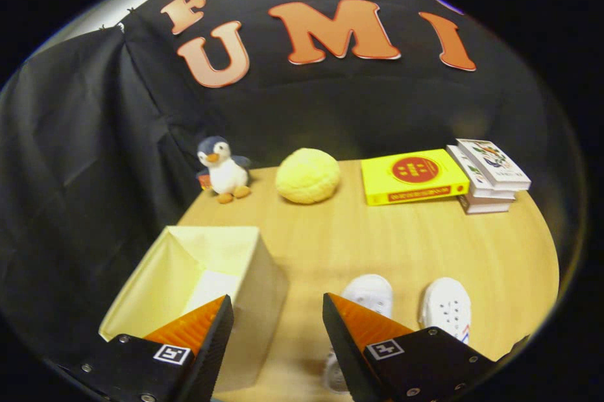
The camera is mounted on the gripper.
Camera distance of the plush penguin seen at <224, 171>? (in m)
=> 0.604
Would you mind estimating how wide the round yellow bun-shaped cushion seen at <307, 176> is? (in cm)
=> 15.6
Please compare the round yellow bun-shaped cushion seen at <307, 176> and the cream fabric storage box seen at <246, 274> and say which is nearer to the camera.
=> cream fabric storage box
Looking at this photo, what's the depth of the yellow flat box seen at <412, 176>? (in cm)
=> 41.7
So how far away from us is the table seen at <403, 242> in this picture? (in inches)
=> 14.0
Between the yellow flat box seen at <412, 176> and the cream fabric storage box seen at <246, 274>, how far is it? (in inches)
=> 17.3
